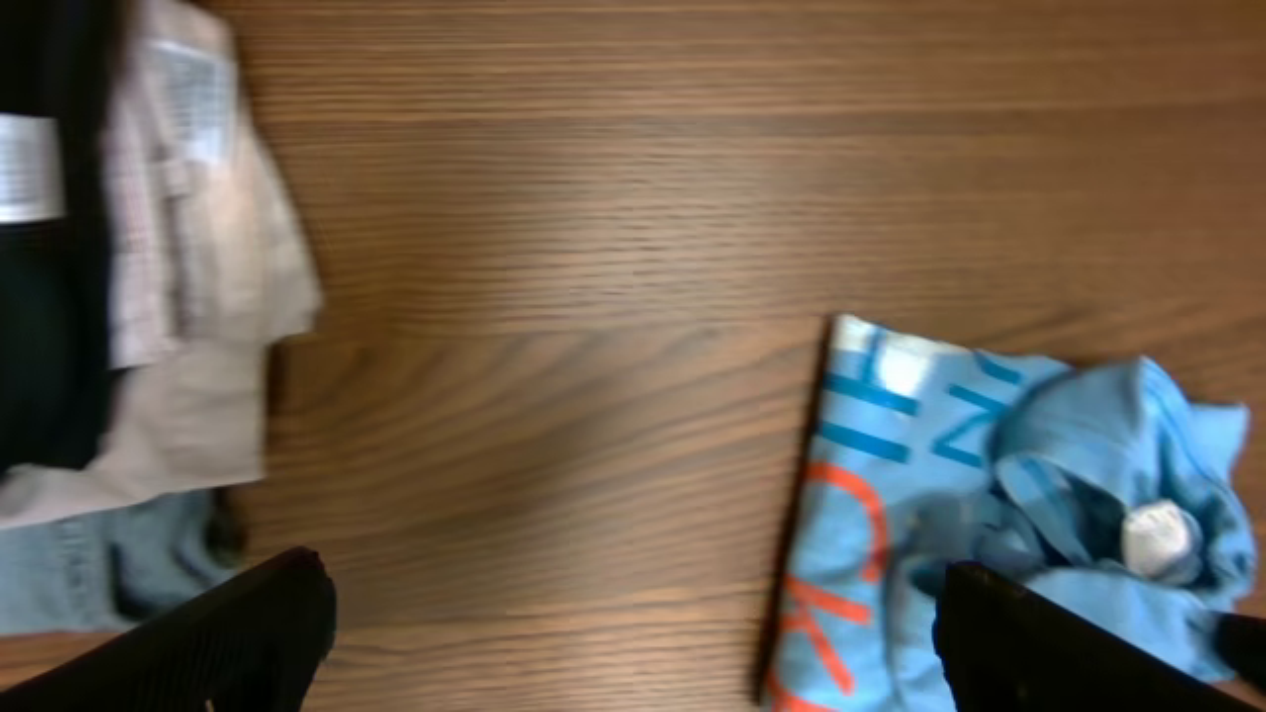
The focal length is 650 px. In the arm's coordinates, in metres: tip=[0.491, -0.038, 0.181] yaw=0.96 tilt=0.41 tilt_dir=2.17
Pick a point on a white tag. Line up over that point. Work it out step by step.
White tag: at (32, 204)
Spot straight below the gripper: (567, 403)
Gap right in the image ≈ -0.142 m
Gap up in the image ≈ 0.065 m
Image right, in the arm's axes = (cos(yaw), sin(yaw)) = (cos(0.96), sin(0.96)) = (0.574, 0.819)
Image up, in the arm's axes = (-sin(yaw), cos(yaw)) = (-0.819, 0.574)
Move = gap right × image right + gap up × image up = -0.142 × (0.574, 0.819) + 0.065 × (-0.819, 0.574) = (-0.135, -0.079) m
New position = tip + move = (0.491, -0.038) + (-0.135, -0.079) = (0.356, -0.117) m
Distance to move = √((-0.135)² + (-0.079)²) = 0.156 m
Lined up before moving (within 0.02 m)? 0.156 ≥ 0.02, so no
